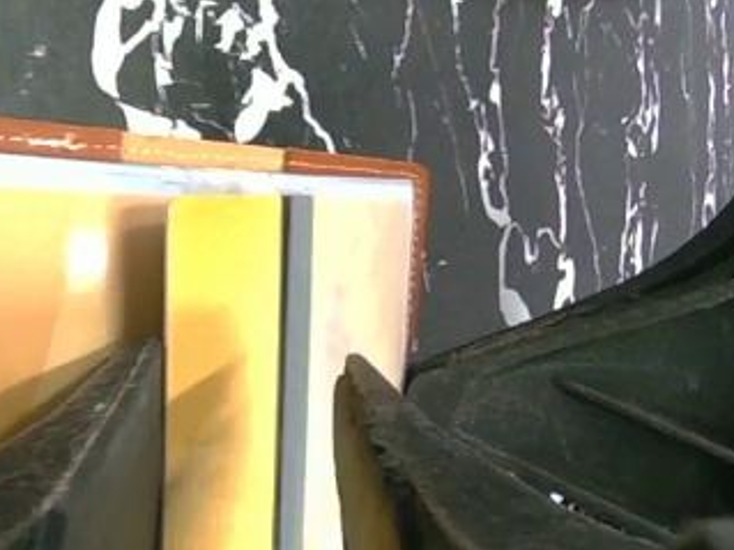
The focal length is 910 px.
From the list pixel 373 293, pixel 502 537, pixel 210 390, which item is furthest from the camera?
pixel 373 293

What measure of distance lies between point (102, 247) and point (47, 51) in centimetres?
3.2

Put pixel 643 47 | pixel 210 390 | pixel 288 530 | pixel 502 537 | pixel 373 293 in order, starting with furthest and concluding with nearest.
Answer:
pixel 643 47 > pixel 373 293 > pixel 288 530 > pixel 210 390 > pixel 502 537

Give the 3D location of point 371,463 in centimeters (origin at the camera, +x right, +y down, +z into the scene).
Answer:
(0.0, 2.2, 10.9)

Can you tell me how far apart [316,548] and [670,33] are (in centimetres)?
32.6

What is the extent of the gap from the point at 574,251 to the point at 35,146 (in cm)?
24.6

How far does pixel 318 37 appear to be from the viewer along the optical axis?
19.7 cm

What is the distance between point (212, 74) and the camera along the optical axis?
16.9 centimetres

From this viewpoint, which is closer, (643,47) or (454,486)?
(454,486)

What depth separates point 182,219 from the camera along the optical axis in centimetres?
14.2

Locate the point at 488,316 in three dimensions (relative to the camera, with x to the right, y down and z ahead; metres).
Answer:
(0.036, 0.013, 0.283)

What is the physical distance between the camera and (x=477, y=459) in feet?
0.338

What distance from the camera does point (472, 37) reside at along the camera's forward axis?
260 mm

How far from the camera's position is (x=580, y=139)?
0.341 metres

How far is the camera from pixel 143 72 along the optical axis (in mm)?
154

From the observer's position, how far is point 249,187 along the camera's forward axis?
0.551 ft

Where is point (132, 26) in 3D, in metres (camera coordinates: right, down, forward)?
(-0.040, -0.043, 0.150)

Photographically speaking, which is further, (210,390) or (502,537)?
(210,390)

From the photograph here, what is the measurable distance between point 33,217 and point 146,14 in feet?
0.153

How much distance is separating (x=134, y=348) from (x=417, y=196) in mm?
106

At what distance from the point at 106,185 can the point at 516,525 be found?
3.39 inches

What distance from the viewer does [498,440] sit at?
0.212 metres

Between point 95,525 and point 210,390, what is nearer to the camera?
point 95,525
